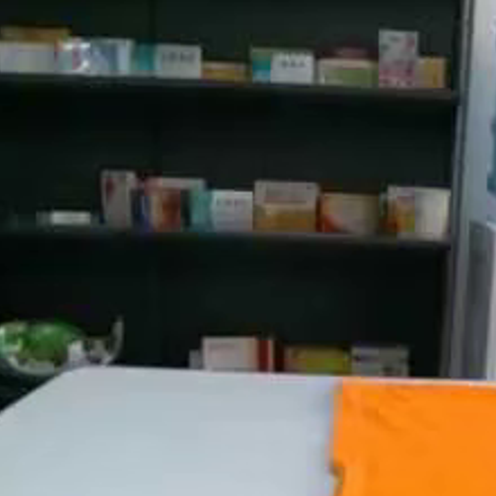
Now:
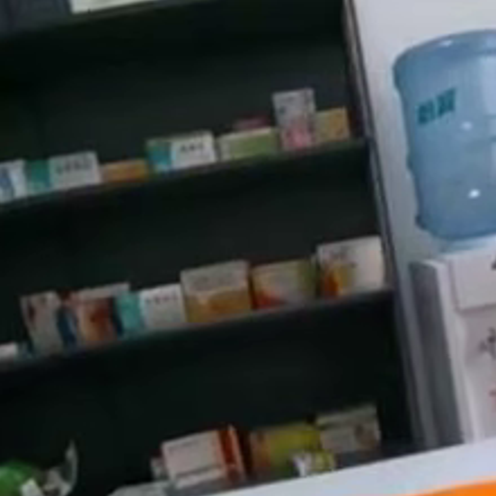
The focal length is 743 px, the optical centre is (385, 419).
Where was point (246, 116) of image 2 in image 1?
[351, 45]
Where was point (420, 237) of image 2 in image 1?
[487, 199]
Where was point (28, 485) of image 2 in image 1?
[74, 347]
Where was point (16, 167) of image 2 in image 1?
[125, 46]
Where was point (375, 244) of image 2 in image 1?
[443, 196]
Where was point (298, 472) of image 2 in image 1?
hidden
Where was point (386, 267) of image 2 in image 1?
[449, 220]
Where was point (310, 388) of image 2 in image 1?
[350, 319]
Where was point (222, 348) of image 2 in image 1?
[278, 262]
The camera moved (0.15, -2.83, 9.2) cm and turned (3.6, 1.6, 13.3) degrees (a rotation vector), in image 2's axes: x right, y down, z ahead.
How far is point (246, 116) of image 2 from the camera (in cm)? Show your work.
Match in image 1: (351, 45)
Lens distortion: small
Without the rotation = (351, 45) rotated by (-3.6, -1.6, -13.3) degrees = (254, 120)
Disparity in x = 254 - 246 = 8 px, too small to triangulate
Estimated depth ≈ 169.2 cm
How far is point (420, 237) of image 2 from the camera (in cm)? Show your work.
Match in image 1: (487, 199)
Lens distortion: small
Without the rotation = (487, 199) rotated by (-3.6, -1.6, -13.3) degrees = (418, 234)
Disparity in y = 234 - 237 = -3 px, too small to triangulate
Estimated depth ≈ 172.7 cm
